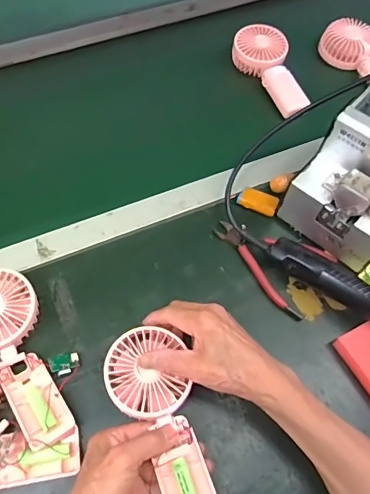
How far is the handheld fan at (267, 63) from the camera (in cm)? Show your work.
Opposite edges: (245, 26), (290, 115)
Real span ~ 16.6 cm
Span in the image = sqrt((290 - 245)**2 + (115 - 26)**2) = 100 px
Focal length ~ 420 px
Distance from the camera = focal length * real span / span in the image = 420 * 16.6 / 100 = 69.7 cm
